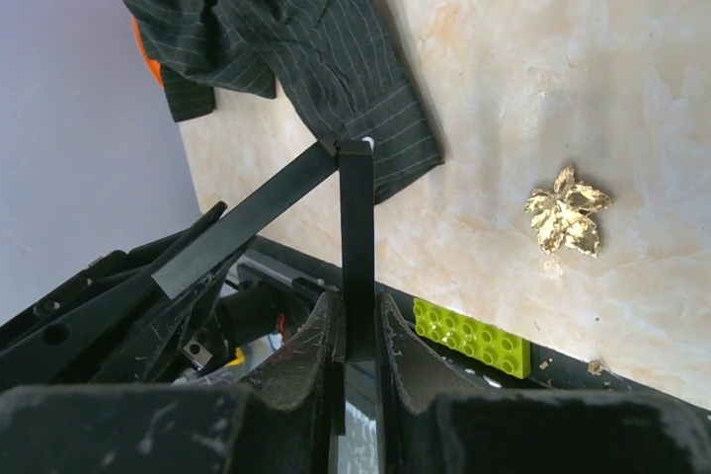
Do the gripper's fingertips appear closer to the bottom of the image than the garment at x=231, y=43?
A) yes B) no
A
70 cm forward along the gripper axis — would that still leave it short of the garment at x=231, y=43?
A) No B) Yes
A
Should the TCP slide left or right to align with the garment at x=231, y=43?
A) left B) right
A
